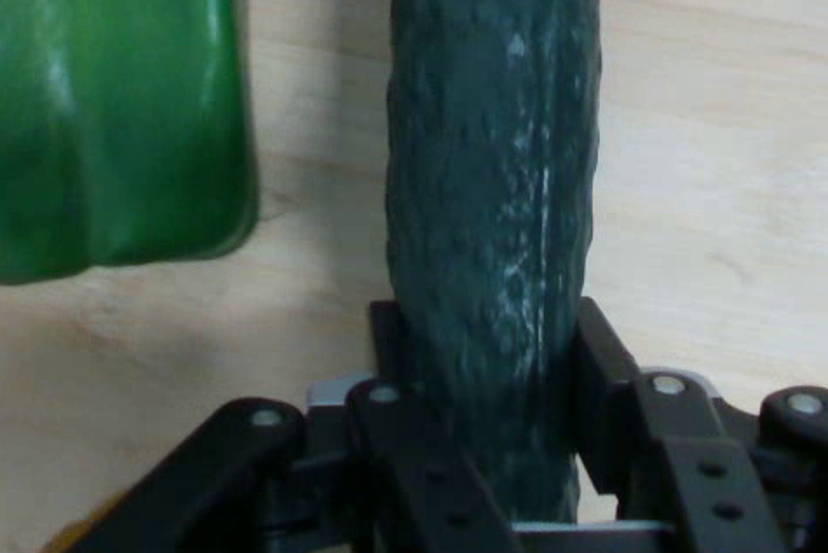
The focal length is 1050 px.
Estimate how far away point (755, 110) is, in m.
0.23
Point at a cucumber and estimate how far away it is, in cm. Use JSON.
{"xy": [495, 171], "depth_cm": 17.0}
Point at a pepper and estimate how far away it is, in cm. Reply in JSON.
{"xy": [61, 49], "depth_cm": 17.2}
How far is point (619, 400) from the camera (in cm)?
15.6
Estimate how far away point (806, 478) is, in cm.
14.5
